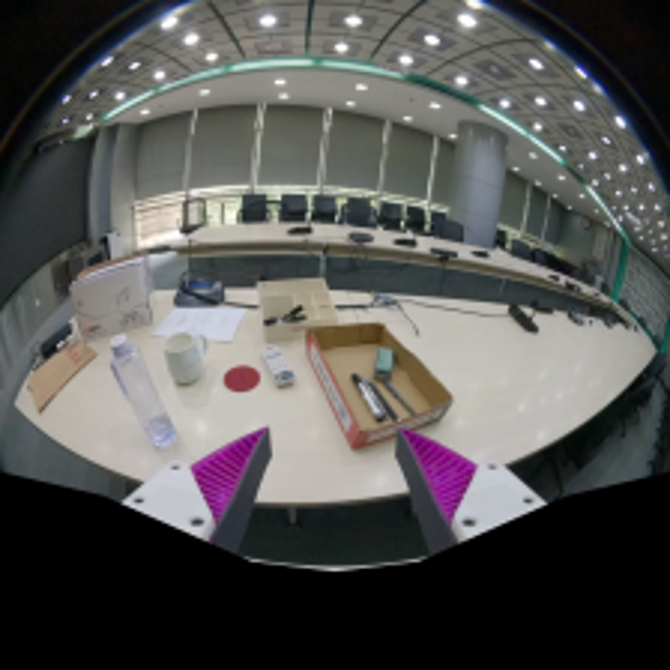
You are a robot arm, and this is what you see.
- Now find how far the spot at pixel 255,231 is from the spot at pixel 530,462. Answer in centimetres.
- 301.4 centimetres
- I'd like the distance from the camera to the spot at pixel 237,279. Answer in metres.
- 2.908 metres
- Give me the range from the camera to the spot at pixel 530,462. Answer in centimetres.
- 135.5 centimetres
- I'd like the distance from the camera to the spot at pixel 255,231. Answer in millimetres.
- 2161 millimetres
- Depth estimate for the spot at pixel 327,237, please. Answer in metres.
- 2.097 metres
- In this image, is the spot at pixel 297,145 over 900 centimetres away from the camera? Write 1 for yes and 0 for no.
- 0
